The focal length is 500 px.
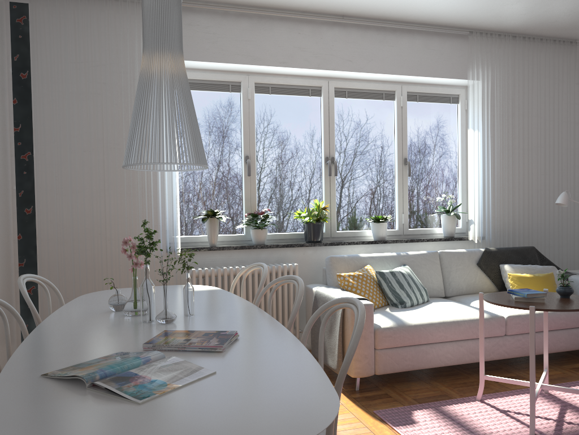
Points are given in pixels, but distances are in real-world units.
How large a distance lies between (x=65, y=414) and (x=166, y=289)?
913mm

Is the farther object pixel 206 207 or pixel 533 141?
pixel 533 141

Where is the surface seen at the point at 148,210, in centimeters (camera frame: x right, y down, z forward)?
(-110, -12, 391)

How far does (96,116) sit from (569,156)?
14.8 ft

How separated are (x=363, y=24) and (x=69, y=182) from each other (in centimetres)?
284

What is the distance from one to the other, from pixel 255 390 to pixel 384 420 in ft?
6.21

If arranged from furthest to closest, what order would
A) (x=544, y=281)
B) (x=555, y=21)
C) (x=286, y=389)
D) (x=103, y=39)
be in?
(x=555, y=21), (x=544, y=281), (x=103, y=39), (x=286, y=389)

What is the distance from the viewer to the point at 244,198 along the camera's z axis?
4.44 m

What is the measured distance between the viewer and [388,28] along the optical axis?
4.57 meters

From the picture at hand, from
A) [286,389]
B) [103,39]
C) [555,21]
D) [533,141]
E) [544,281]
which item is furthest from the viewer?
[533,141]

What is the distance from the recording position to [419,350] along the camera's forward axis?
135 inches

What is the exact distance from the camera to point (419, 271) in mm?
4272

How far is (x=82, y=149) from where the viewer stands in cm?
376

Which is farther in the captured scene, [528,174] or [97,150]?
[528,174]

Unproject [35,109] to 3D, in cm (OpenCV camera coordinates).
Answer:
(-185, -85, 366)

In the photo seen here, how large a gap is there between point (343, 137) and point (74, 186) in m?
2.40

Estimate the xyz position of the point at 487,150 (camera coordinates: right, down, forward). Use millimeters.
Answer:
(1907, -724, 4825)

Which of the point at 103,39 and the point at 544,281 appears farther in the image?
the point at 544,281

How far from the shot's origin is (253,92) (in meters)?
4.43

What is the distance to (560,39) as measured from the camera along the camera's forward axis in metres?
5.04

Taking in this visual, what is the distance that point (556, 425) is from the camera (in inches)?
109

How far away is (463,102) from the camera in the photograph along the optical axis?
200 inches

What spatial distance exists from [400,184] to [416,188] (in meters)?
0.21
